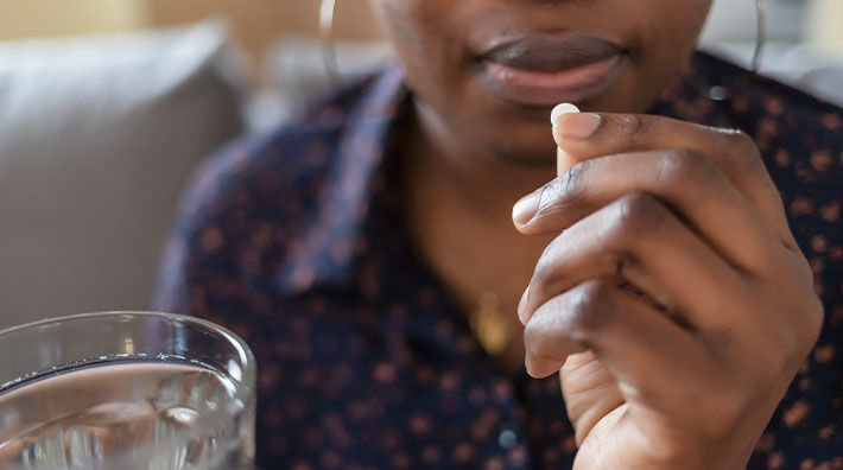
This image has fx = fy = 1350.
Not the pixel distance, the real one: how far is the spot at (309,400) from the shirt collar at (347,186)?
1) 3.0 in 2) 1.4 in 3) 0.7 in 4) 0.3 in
1) 3.0 in
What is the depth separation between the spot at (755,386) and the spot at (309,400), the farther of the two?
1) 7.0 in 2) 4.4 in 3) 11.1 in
1) 7.0 in
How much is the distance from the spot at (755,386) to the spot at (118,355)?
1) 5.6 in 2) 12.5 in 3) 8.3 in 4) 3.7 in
1) 5.6 in
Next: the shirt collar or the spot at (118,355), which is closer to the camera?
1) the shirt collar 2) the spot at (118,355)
2) the spot at (118,355)
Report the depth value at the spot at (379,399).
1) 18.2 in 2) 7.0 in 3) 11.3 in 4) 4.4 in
1) 18.2 in
